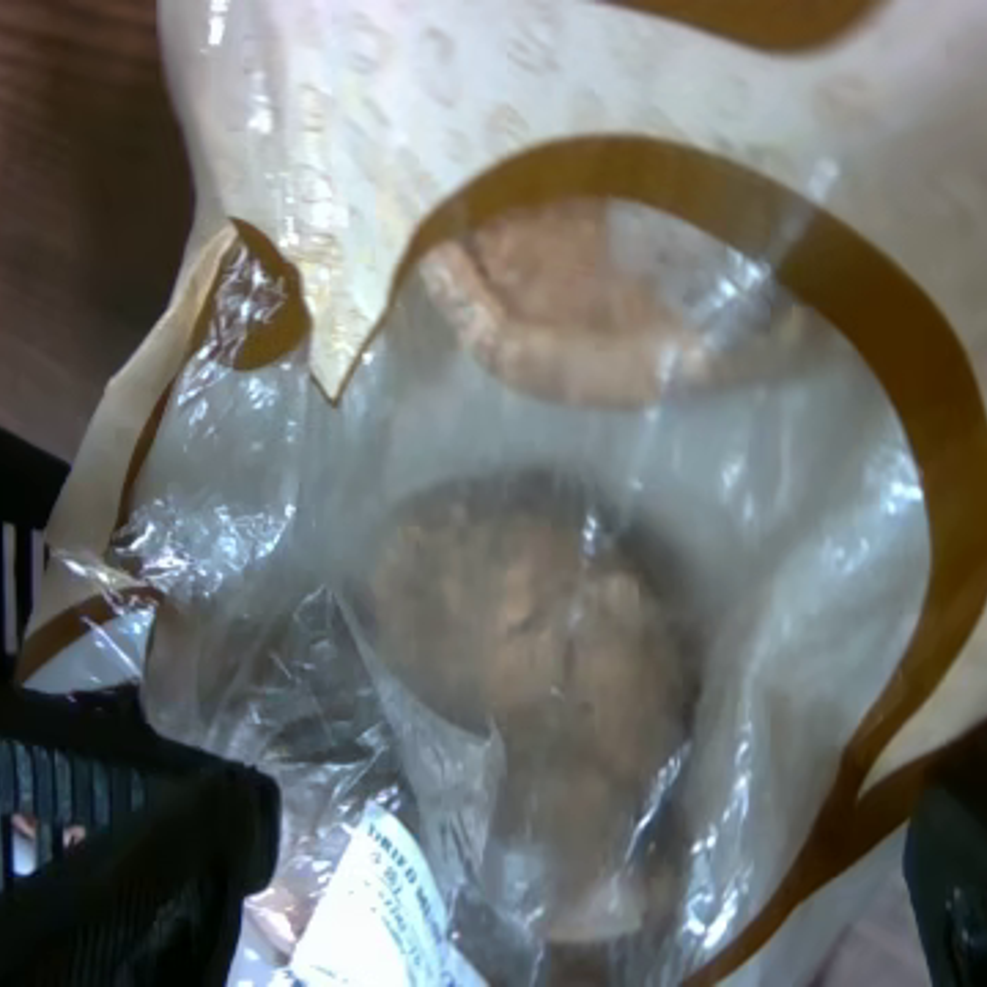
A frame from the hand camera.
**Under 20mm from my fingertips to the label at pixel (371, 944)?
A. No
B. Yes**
A.

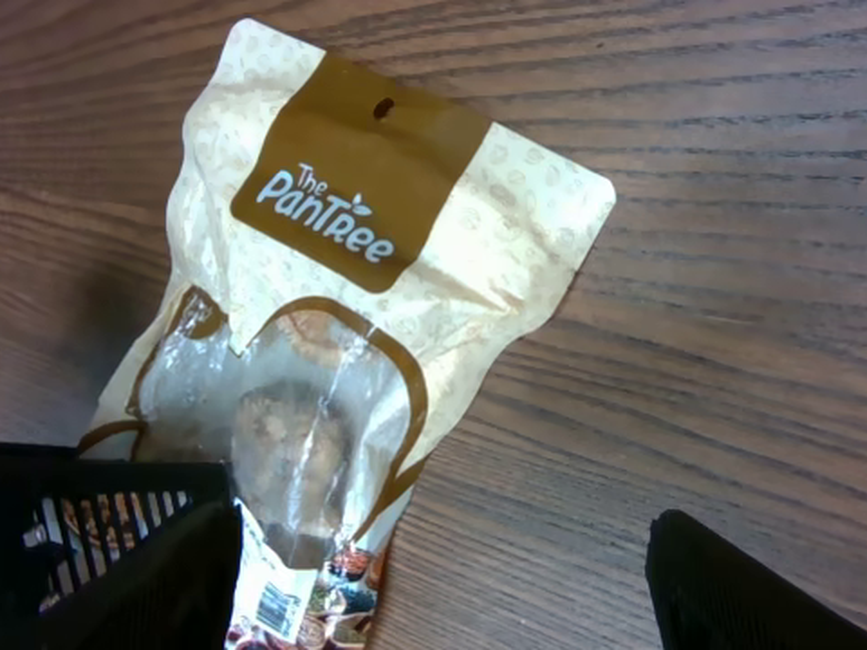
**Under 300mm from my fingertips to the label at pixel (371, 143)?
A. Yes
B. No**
A.

